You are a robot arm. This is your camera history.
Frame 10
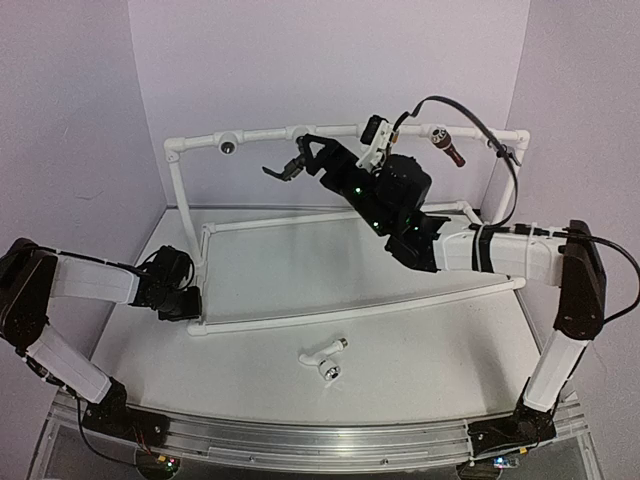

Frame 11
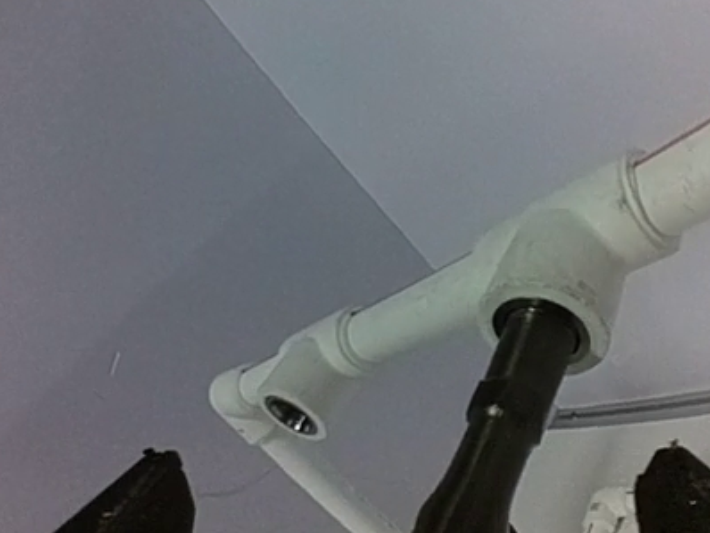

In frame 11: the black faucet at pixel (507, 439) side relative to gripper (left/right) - right
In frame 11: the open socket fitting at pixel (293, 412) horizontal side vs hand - left
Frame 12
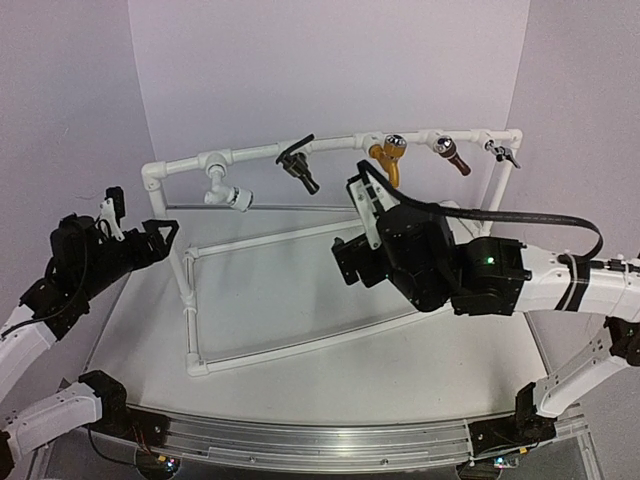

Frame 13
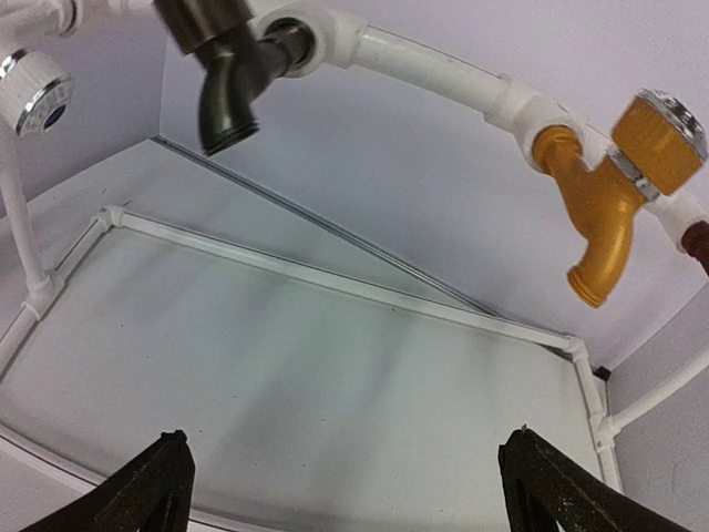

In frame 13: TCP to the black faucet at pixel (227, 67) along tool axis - 0.065 m
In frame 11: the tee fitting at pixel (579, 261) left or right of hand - right
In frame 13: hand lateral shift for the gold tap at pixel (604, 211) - right 0.102 m
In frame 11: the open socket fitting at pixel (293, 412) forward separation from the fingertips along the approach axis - 0.124 m
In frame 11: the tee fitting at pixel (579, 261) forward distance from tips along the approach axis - 0.070 m
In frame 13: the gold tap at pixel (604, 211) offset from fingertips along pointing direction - 0.063 m
